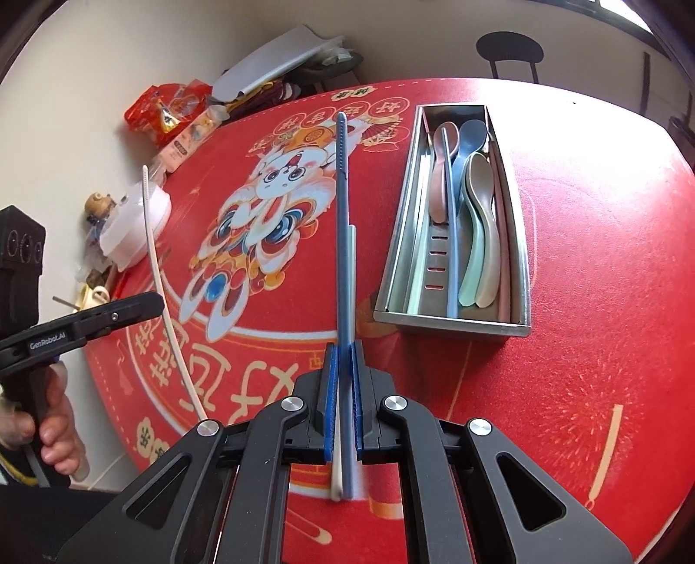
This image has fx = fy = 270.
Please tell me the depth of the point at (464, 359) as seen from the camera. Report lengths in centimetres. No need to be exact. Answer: 17 cm
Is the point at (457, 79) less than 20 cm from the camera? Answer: Nope
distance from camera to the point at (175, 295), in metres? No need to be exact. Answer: 0.34 m
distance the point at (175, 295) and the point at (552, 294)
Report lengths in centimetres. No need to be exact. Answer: 44 cm
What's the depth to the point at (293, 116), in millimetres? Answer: 493 mm
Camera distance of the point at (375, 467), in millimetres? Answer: 155 mm
